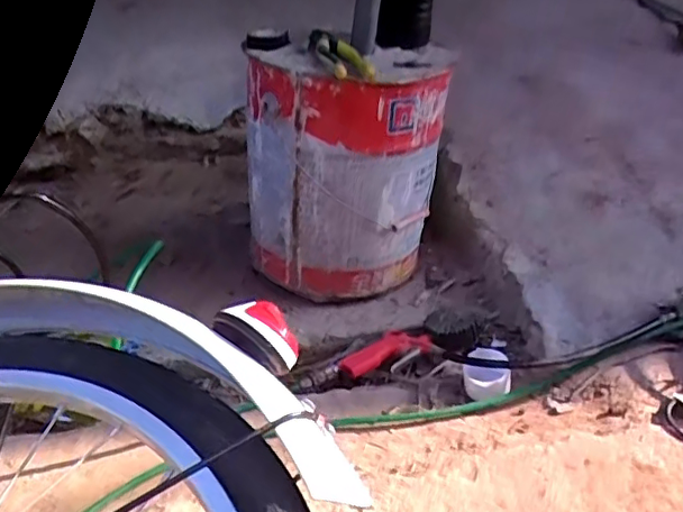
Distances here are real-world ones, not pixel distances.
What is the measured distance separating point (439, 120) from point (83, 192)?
740 mm

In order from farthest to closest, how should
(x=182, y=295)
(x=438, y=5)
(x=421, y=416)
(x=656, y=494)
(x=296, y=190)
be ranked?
(x=438, y=5), (x=182, y=295), (x=296, y=190), (x=421, y=416), (x=656, y=494)

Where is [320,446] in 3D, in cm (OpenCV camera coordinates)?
(-1.2, 10.8, 36.1)

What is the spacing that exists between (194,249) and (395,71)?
1.504 feet

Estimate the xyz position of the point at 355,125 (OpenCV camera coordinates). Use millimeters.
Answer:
(18, -166, 807)

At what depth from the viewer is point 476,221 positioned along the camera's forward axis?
3.245ft

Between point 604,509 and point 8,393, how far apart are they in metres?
0.568

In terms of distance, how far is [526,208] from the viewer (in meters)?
0.989

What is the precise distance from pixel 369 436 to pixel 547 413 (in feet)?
0.729

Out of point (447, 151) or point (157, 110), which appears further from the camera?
point (157, 110)

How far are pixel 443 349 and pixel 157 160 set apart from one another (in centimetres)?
73.1

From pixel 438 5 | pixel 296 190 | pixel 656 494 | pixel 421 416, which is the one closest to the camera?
pixel 656 494

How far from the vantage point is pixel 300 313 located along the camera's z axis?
0.920 meters

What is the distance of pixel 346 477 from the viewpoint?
0.356 meters

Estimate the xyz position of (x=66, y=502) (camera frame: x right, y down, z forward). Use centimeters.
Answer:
(-29.2, 26.2, 67.4)

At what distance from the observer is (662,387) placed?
786 millimetres

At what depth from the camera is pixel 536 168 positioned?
104.7 centimetres

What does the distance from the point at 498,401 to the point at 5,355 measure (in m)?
0.560

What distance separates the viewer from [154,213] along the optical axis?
1.163 m

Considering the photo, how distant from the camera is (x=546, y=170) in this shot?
1045 mm

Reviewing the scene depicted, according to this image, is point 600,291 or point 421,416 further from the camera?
point 600,291

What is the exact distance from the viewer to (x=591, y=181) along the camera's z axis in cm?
101.9
